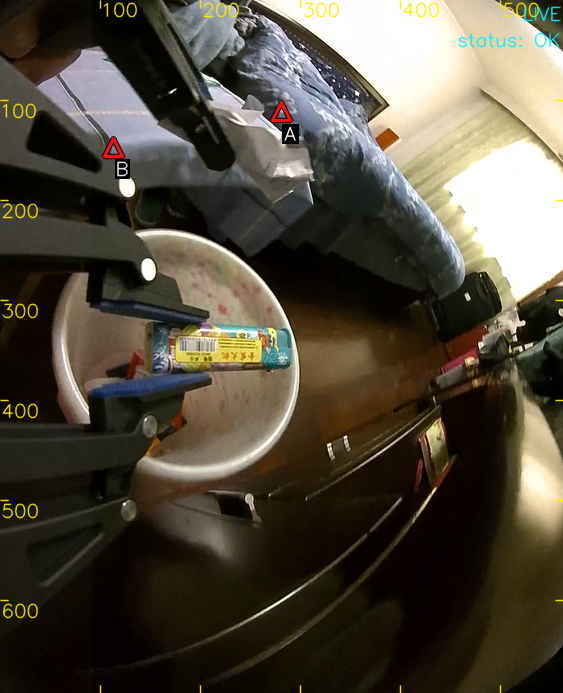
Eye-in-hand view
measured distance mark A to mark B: 52.0 cm
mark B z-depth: 12.9 cm
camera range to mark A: 45.6 cm
